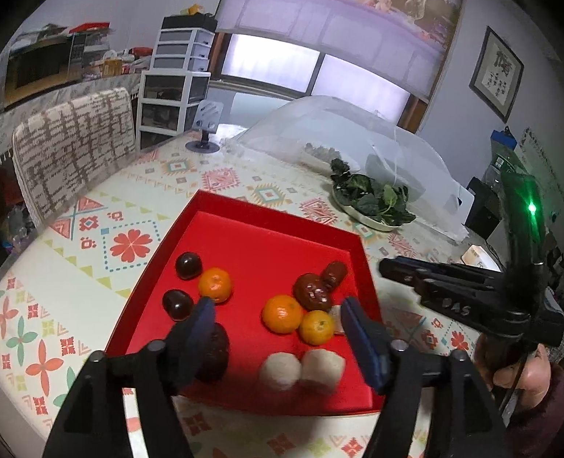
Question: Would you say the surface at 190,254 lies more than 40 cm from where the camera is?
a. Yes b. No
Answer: b. No

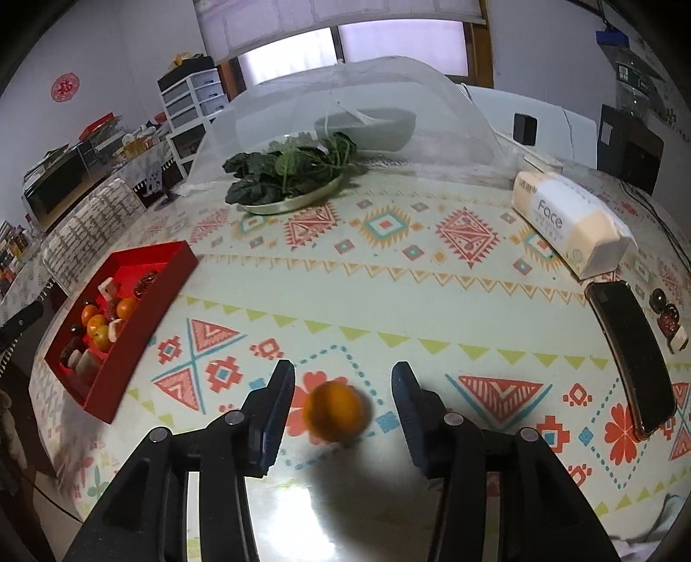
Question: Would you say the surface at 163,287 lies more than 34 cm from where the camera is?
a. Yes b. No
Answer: b. No

